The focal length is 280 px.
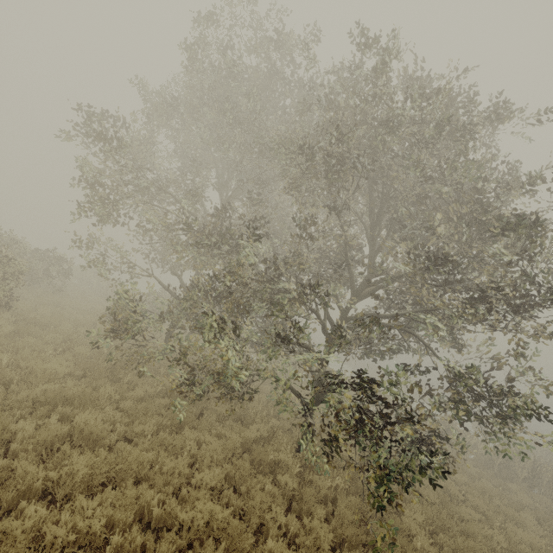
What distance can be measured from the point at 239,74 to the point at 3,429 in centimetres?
1297

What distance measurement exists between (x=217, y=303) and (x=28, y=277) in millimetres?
15177

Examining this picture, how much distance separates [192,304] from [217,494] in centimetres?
536

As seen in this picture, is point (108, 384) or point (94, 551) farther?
point (108, 384)

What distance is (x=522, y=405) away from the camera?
5258mm

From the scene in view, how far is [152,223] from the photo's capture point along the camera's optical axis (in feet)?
34.9

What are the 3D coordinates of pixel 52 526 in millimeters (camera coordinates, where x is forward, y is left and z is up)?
(3844, 3117, -3477)

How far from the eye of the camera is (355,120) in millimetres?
7859

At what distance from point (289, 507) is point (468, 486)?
10088 mm

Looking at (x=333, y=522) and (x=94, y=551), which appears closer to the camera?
(x=94, y=551)

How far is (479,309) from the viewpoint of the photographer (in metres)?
5.97

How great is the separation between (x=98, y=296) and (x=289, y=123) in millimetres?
19470

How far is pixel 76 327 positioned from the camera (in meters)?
12.9

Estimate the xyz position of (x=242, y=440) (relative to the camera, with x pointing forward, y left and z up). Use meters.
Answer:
(8.21, 1.01, -4.86)

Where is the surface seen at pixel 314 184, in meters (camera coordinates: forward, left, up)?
(10.68, -1.49, 3.55)

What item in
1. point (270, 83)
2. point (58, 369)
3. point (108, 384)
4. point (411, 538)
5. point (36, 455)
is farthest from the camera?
point (270, 83)

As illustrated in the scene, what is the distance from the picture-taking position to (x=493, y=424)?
7.09 meters

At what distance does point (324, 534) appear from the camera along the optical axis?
214 inches

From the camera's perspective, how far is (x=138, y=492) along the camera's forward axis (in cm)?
502

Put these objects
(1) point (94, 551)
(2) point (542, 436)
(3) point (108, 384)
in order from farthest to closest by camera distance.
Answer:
(3) point (108, 384)
(2) point (542, 436)
(1) point (94, 551)

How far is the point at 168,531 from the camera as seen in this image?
489cm

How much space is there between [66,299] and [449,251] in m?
19.0

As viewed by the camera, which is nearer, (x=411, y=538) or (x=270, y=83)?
(x=411, y=538)
